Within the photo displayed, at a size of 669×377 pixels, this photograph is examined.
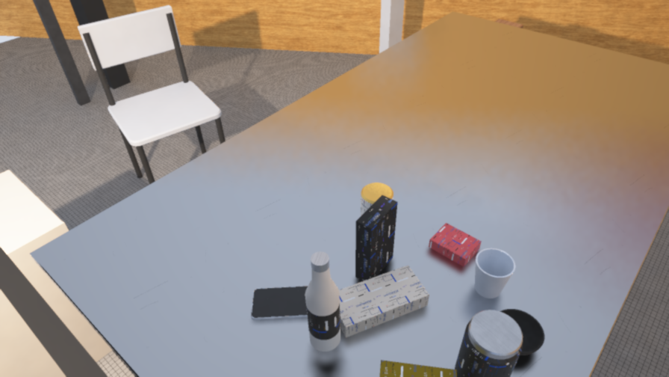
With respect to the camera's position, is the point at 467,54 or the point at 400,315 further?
the point at 467,54

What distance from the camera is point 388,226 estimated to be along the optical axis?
95.0cm

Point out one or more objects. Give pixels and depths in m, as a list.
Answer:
- jar [489, 345]: 0.721 m
- bottle [322, 305]: 0.787 m
- box [455, 244]: 1.041 m
- cup [495, 267]: 0.974 m

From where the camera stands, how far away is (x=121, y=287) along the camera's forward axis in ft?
3.29

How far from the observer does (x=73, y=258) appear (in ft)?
3.52

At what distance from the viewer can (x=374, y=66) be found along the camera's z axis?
1.77 meters

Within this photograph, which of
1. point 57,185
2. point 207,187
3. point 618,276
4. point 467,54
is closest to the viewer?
point 618,276

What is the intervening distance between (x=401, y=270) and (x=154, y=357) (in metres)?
0.51

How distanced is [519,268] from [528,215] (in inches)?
7.10

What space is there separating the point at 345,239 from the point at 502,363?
46.8 centimetres

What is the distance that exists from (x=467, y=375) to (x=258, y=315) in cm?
41.0

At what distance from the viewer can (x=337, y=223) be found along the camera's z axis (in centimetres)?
113.7

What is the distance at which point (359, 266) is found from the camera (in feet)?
3.21

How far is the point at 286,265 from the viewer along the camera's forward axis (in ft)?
3.42

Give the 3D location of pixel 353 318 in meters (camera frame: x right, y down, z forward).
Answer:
(0.036, 0.248, 0.890)

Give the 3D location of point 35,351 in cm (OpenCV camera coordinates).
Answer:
(-97.8, 53.4, 152.1)

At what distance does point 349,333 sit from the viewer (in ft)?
2.94

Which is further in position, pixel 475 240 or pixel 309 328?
pixel 475 240
